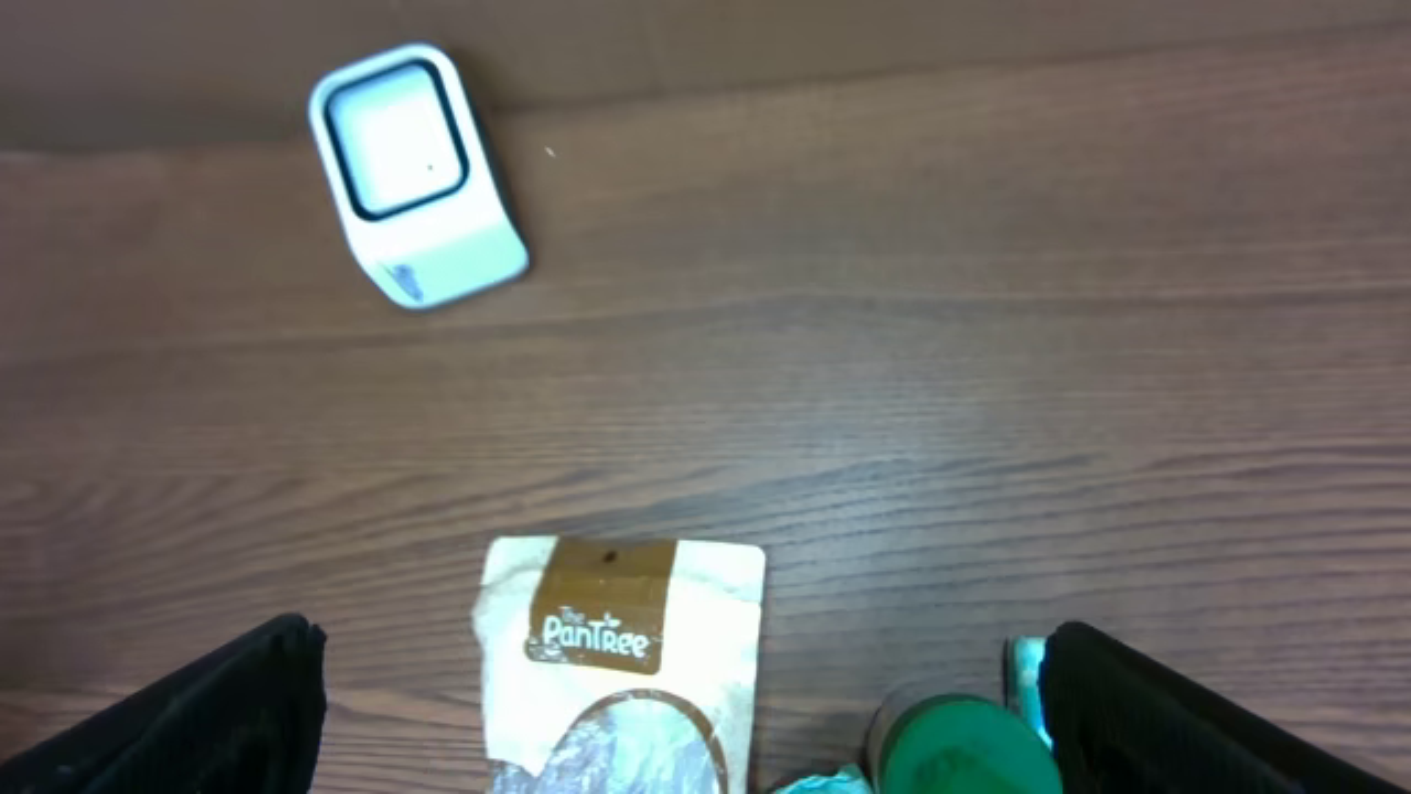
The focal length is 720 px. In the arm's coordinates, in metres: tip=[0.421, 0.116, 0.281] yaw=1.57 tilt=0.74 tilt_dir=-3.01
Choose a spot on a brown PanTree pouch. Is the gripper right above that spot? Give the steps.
Brown PanTree pouch: at (614, 625)
Where the gripper would land: (769, 628)
Error right in the image ≈ -0.072 m
Error up in the image ≈ 0.001 m
Image right, in the arm's axes = (cos(yaw), sin(yaw)) = (cos(1.57), sin(1.57)) = (0.001, 1.000)
Image up, in the arm's axes = (-sin(yaw), cos(yaw)) = (-1.000, 0.001)
Move = error right × image right + error up × image up = -0.072 × (0.001, 1.000) + 0.001 × (-1.000, 0.001) = (-0.001, -0.072) m
New position = tip + move = (0.421, 0.116) + (-0.001, -0.072) = (0.420, 0.044) m
Distance to move = √((-0.001)² + (-0.072)²) = 0.072 m
Lined up (within 0.02 m)? 0.072 ≥ 0.02, so no
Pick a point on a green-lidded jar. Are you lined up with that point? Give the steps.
Green-lidded jar: at (953, 746)
Where the gripper would land: (769, 628)
Error right in the image ≈ 0.071 m
Error up in the image ≈ -0.041 m
Image right, in the arm's axes = (cos(yaw), sin(yaw)) = (cos(1.57), sin(1.57)) = (0.001, 1.000)
Image up, in the arm's axes = (-sin(yaw), cos(yaw)) = (-1.000, 0.001)
Move = error right × image right + error up × image up = 0.071 × (0.001, 1.000) + (-0.041) × (-1.000, 0.001) = (0.041, 0.071) m
New position = tip + move = (0.421, 0.116) + (0.041, 0.071) = (0.462, 0.187) m
Distance to move = √(0.041² + 0.071²) = 0.082 m
Lined up (within 0.02 m)? 0.082 ≥ 0.02, so no
